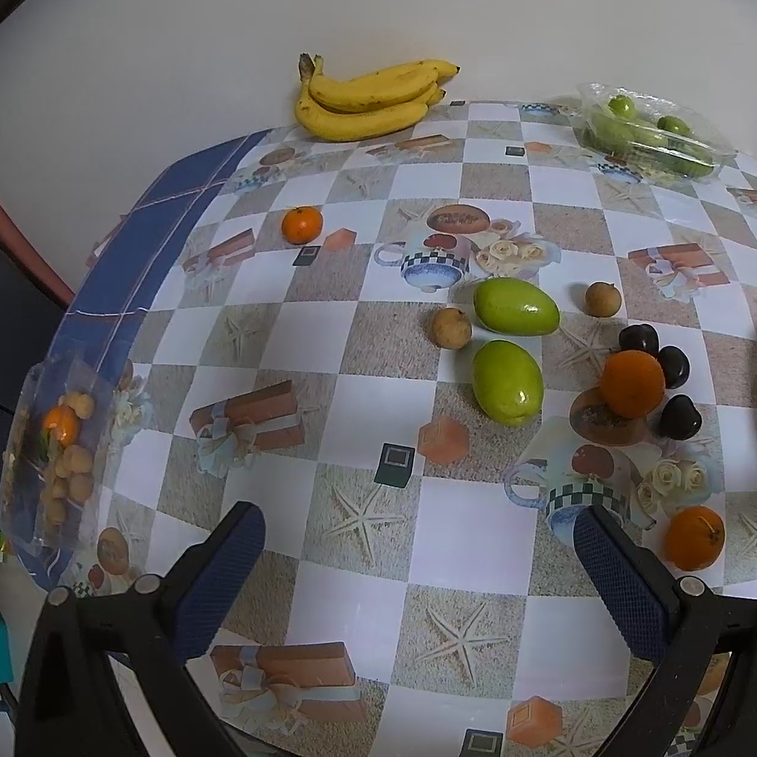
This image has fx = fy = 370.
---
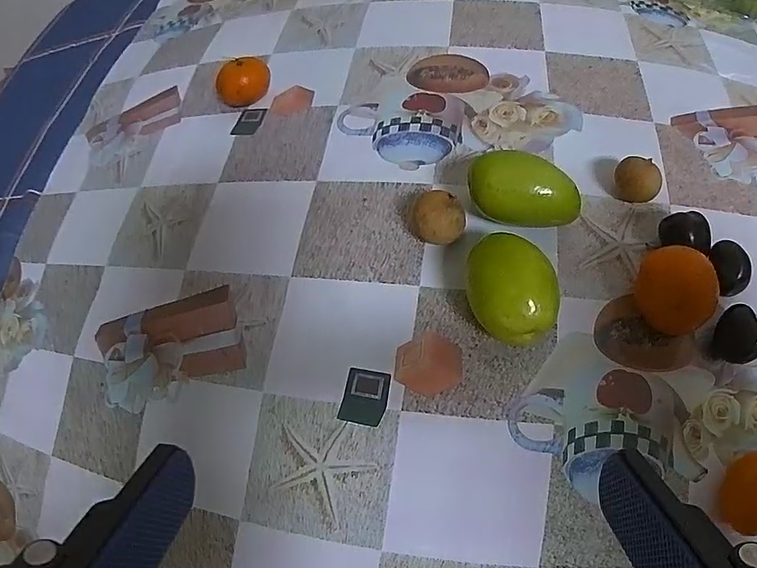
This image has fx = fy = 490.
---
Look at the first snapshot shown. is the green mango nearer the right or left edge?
Right.
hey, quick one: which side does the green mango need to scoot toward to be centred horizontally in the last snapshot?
Left.
